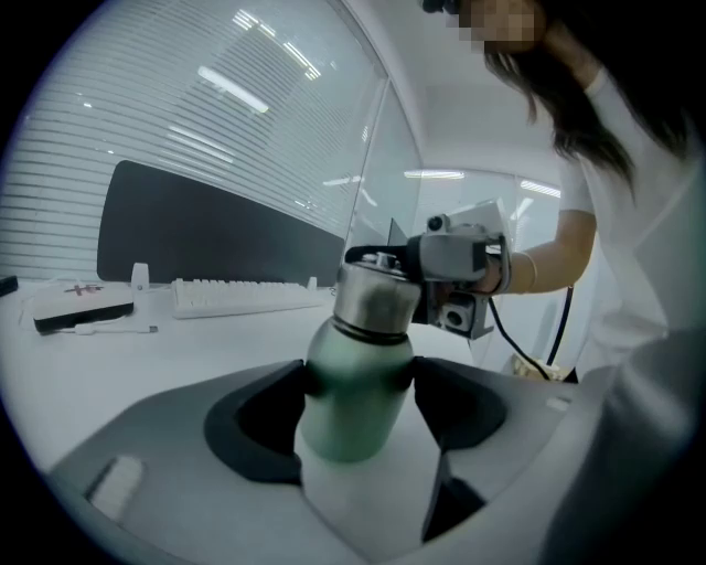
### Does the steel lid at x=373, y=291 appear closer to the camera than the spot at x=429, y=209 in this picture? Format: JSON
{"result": true}

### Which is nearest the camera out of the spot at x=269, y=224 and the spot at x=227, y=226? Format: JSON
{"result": "spot at x=227, y=226"}

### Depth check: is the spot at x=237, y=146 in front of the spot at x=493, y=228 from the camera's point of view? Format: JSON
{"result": false}

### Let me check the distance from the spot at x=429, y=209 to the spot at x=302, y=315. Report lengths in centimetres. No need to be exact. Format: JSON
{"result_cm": 208}

